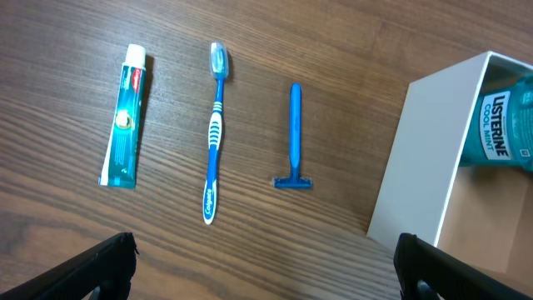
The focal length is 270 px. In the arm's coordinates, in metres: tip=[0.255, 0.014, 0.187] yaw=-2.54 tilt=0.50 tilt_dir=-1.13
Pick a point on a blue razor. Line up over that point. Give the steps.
Blue razor: at (293, 137)
Going straight down, the gripper lands at: (249, 189)
Gap right in the image ~ 0.046 m
Gap up in the image ~ 0.056 m
Image right, in the arm's axes = (cos(yaw), sin(yaw)) = (cos(-2.54), sin(-2.54)) = (-0.824, -0.566)
Image up, in the arm's axes = (-sin(yaw), cos(yaw)) = (0.566, -0.824)
Move = gap right * image right + gap up * image up = 0.046 * (-0.824, -0.566) + 0.056 * (0.566, -0.824) = (-0.006, -0.072) m
New position = tip + move = (0.255, 0.014) + (-0.006, -0.072) = (0.249, -0.058) m
Distance to move = sqrt((-0.006)**2 + (-0.072)**2) = 0.072 m
Lined up to begin with (within 0.02 m)? 0.072 >= 0.02, so no
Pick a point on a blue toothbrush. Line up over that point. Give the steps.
Blue toothbrush: at (215, 132)
Going straight down, the gripper lands at: (249, 189)
Gap right in the image ~ -0.036 m
Gap up in the image ~ 0.059 m
Image right, in the arm's axes = (cos(yaw), sin(yaw)) = (cos(-2.54), sin(-2.54)) = (-0.824, -0.566)
Image up, in the arm's axes = (-sin(yaw), cos(yaw)) = (0.566, -0.824)
Move = gap right * image right + gap up * image up = -0.036 * (-0.824, -0.566) + 0.059 * (0.566, -0.824) = (0.063, -0.028) m
New position = tip + move = (0.255, 0.014) + (0.063, -0.028) = (0.318, -0.014) m
Distance to move = sqrt(0.063**2 + (-0.028)**2) = 0.069 m
Lined up to begin with (within 0.02 m)? 0.069 >= 0.02, so no
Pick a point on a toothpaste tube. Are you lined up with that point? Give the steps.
Toothpaste tube: at (127, 116)
Going straight down, the gripper lands at: (249, 189)
Gap right in the image ~ -0.122 m
Gap up in the image ~ 0.073 m
Image right, in the arm's axes = (cos(yaw), sin(yaw)) = (cos(-2.54), sin(-2.54)) = (-0.824, -0.566)
Image up, in the arm's axes = (-sin(yaw), cos(yaw)) = (0.566, -0.824)
Move = gap right * image right + gap up * image up = -0.122 * (-0.824, -0.566) + 0.073 * (0.566, -0.824) = (0.142, 0.009) m
New position = tip + move = (0.255, 0.014) + (0.142, 0.009) = (0.397, 0.023) m
Distance to move = sqrt(0.142**2 + 0.009**2) = 0.142 m
Lined up (within 0.02 m)? 0.142 >= 0.02, so no
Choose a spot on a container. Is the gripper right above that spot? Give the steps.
Container: at (416, 158)
Going straight down, the gripper lands at: (249, 189)
Gap right in the image ~ 0.158 m
Gap up in the image ~ 0.034 m
Image right, in the arm's axes = (cos(yaw), sin(yaw)) = (cos(-2.54), sin(-2.54)) = (-0.824, -0.566)
Image up, in the arm's axes = (-sin(yaw), cos(yaw)) = (0.566, -0.824)
Move = gap right * image right + gap up * image up = 0.158 * (-0.824, -0.566) + 0.034 * (0.566, -0.824) = (-0.111, -0.117) m
New position = tip + move = (0.255, 0.014) + (-0.111, -0.117) = (0.144, -0.103) m
Distance to move = sqrt((-0.111)**2 + (-0.117)**2) = 0.161 m
Lined up (within 0.02 m)? 0.161 >= 0.02, so no
